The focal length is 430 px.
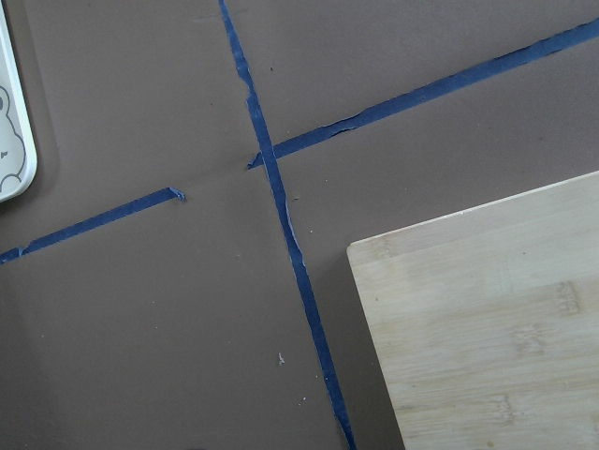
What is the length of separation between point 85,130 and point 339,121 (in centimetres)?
23.0

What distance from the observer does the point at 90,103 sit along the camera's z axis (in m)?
0.377

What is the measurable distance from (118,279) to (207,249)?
3.69 inches

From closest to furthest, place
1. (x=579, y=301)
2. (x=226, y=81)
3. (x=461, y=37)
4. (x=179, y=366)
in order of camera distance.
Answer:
(x=579, y=301), (x=461, y=37), (x=226, y=81), (x=179, y=366)

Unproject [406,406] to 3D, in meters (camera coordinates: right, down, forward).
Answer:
(0.068, 0.116, 0.276)

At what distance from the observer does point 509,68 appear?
26.4 centimetres

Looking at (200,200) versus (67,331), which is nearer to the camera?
(200,200)

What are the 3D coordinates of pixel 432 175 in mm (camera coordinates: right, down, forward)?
(86, -31, 281)

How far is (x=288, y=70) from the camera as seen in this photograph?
31.3 cm

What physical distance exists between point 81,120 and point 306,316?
0.261 m

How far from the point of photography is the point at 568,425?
0.248 m

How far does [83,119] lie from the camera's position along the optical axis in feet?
1.247

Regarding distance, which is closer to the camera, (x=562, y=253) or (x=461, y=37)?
(x=562, y=253)

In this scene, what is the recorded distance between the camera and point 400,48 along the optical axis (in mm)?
285

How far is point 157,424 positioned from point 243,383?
9.4 cm

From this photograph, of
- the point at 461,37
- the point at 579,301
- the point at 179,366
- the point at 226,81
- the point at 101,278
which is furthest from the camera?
the point at 101,278

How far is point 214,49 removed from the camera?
333 millimetres

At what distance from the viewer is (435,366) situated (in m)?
0.269

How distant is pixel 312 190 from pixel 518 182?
0.437ft

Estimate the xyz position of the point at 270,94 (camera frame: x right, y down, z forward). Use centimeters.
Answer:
(-2.2, -9.5, 31.8)

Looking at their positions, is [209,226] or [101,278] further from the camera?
[101,278]

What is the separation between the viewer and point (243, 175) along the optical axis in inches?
12.92

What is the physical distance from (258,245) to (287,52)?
142mm
